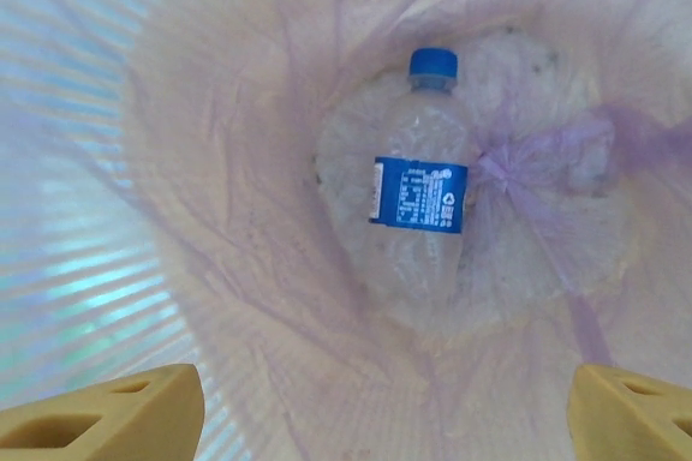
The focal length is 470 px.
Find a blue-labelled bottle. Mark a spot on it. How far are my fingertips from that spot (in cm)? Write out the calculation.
Where the fingertips would meet: pixel (385, 386), depth: about 9.4 cm
Blue-labelled bottle: pixel (415, 201), depth: about 28.5 cm
Forward = object depth - fingertip depth = 28.5 - 9.4 = 19.1 cm
Right of the fingertips: about 1.9 cm
Down from the fingertips: about -4.3 cm
Total distance = sqrt(forward^2 + right^2 + down^2) = sqrt(19.1^2 + 1.9^2 + (-4.3)^2) = 19.7 cm
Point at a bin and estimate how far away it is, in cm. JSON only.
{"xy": [180, 169], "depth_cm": 17.6}
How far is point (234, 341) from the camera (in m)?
0.178
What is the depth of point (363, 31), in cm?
24.7
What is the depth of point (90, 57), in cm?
12.9
